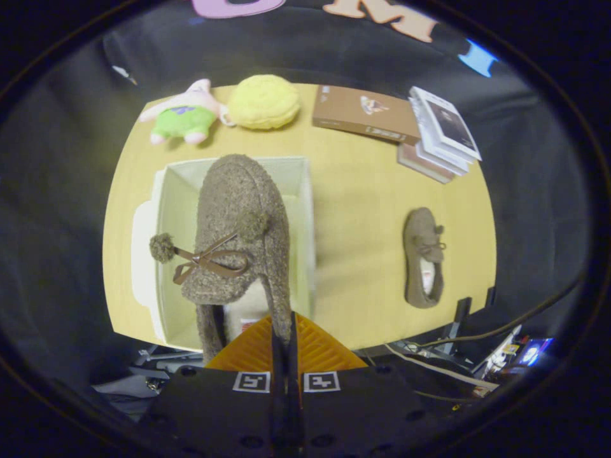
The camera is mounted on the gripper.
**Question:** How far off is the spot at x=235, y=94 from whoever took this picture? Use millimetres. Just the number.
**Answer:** 353

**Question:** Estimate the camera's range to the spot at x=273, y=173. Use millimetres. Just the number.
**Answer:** 283

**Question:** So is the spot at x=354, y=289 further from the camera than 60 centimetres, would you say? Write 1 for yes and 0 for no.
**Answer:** 0

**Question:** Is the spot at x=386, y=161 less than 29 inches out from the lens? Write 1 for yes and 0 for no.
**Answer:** 1

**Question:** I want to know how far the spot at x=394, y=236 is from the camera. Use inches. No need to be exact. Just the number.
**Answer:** 17

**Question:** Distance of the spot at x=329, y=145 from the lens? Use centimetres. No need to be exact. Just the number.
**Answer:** 44

